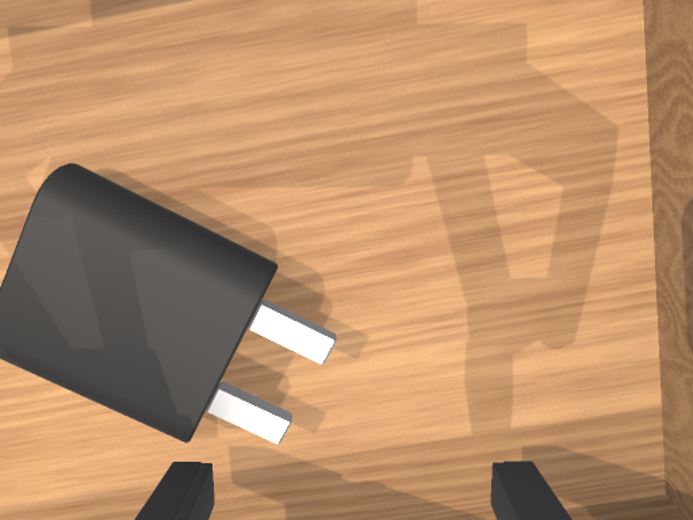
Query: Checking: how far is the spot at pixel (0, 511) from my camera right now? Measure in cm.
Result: 14.2 cm
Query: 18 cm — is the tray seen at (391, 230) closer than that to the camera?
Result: Yes
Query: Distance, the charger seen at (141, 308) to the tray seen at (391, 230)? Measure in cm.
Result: 5.5 cm
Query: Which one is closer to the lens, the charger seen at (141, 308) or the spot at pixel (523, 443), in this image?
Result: The charger seen at (141, 308)
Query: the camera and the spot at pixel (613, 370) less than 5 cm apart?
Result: No
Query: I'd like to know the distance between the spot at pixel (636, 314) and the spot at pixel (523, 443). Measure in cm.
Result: 4.1 cm
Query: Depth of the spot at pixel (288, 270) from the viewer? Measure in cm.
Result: 12.5 cm
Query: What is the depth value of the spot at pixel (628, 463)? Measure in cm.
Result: 13.7 cm
